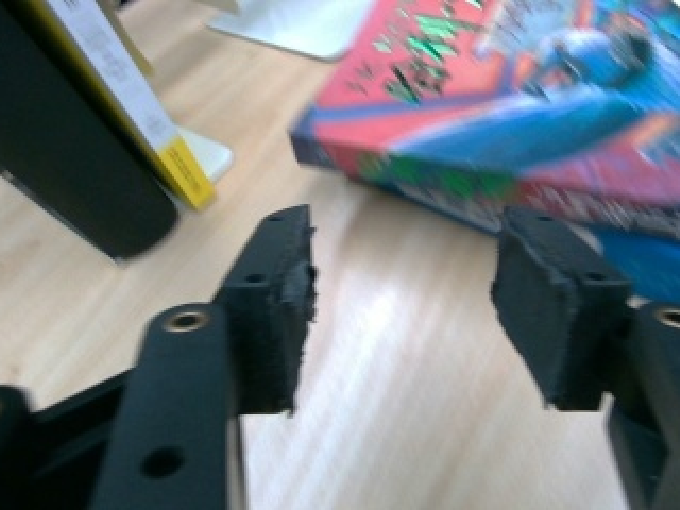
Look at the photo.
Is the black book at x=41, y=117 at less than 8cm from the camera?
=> no
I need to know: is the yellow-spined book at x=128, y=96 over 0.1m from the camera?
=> yes
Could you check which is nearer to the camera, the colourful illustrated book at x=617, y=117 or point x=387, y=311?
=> the colourful illustrated book at x=617, y=117
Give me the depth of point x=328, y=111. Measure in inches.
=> 7.0in
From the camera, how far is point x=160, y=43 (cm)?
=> 36.1cm
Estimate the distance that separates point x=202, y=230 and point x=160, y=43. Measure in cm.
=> 21.0cm
